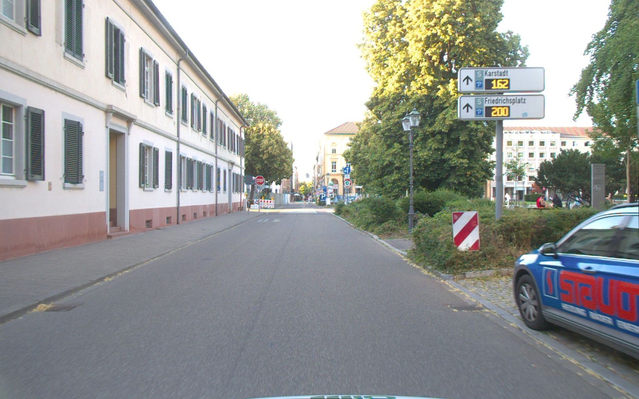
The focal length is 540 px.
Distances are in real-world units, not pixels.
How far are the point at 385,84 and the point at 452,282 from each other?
121ft

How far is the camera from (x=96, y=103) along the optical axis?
1616 centimetres

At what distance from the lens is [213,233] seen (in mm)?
22789

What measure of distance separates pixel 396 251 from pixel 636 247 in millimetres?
10616

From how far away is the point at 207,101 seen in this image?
34.5 m

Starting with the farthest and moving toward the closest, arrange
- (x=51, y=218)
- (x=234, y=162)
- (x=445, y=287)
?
(x=234, y=162) → (x=51, y=218) → (x=445, y=287)

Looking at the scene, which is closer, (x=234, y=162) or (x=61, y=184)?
(x=61, y=184)

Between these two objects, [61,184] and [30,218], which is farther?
[61,184]

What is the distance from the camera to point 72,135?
47.5 ft

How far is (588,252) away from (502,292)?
322 cm

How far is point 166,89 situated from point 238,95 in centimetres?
4814

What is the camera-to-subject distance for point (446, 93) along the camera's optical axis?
40888 mm

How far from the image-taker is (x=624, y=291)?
15.1 feet

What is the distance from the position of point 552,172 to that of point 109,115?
130 ft

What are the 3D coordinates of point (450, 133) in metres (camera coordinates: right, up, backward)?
(9.66, 4.62, -41.23)

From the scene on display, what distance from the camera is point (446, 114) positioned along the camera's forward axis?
4016 centimetres

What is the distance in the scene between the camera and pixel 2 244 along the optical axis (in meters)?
11.2

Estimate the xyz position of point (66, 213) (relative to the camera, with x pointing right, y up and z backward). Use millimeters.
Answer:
(-6887, -435, -14350)

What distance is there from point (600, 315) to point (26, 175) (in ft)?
39.2

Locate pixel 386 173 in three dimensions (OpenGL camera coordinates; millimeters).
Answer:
(4900, 1751, -42443)

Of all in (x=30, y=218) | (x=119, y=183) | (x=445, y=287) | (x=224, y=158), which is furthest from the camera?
(x=224, y=158)

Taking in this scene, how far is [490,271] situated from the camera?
1023 centimetres

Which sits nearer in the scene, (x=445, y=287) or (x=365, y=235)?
(x=445, y=287)
